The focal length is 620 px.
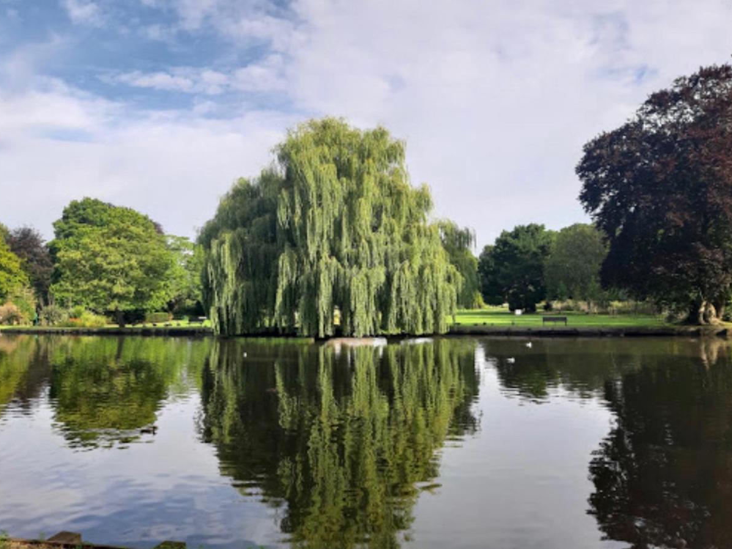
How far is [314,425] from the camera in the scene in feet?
47.6

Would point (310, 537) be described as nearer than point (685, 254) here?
Yes

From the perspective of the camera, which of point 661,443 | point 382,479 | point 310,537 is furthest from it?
point 661,443

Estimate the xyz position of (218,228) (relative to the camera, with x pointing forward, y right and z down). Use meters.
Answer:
(41.08, -9.82, -3.08)

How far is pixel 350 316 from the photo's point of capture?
35758 millimetres

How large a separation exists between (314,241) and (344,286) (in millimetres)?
3123

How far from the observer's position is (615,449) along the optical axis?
1220cm

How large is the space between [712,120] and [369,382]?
35797 mm

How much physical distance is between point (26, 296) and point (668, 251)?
2536 inches

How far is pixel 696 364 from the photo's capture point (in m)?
25.8

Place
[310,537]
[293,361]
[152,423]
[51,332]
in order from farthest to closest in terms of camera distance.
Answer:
1. [51,332]
2. [293,361]
3. [152,423]
4. [310,537]

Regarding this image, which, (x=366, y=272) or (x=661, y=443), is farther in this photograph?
(x=366, y=272)

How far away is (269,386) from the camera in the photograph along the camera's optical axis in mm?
21105

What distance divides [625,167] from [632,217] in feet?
12.8

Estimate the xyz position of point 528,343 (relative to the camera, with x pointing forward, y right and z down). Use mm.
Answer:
(36175, 9552, 4089)

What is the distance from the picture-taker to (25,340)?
46770 millimetres

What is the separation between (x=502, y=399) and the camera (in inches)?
712

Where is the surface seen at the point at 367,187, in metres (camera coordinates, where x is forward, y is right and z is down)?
(36.34, 0.11, -5.15)

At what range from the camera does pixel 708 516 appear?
332 inches

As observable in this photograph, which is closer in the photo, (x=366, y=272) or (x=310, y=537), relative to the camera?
(x=310, y=537)

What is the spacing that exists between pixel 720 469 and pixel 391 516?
20.0ft

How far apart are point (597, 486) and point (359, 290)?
2557cm

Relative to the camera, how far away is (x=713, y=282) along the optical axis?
40.7 metres
